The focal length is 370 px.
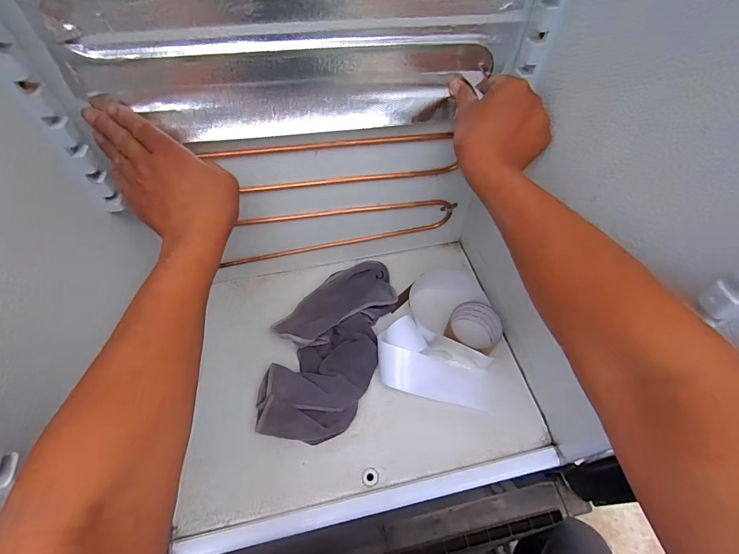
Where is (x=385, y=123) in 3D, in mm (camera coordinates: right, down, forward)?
(20, -194, 463)

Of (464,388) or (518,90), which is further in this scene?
(464,388)

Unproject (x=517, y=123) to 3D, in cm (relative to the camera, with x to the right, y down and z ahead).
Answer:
(15.3, -15.8, 37.7)

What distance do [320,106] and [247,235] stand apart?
0.247 meters

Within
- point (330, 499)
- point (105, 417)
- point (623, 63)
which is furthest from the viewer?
point (330, 499)

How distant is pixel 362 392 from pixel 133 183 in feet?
1.288

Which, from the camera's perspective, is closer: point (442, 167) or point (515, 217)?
point (515, 217)

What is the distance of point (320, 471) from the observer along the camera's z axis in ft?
1.631

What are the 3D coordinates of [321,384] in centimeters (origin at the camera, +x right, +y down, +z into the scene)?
(-7.1, 15.8, 53.5)

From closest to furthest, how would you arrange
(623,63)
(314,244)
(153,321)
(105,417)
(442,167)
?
1. (105,417)
2. (153,321)
3. (623,63)
4. (442,167)
5. (314,244)

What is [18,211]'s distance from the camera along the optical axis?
11.90 inches

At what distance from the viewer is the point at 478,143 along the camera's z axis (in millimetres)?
379

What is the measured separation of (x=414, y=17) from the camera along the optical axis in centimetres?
38.7

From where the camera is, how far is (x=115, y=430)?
22.3cm

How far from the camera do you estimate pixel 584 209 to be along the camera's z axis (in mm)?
378

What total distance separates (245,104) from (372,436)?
46.0cm

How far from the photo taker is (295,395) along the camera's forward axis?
521 mm

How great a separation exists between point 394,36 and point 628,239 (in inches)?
12.48

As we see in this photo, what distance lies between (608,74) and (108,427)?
47.3cm

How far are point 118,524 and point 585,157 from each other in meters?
0.467

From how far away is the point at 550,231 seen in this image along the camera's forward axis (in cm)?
29.3

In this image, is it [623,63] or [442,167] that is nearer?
[623,63]

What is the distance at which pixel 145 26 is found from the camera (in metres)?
0.344
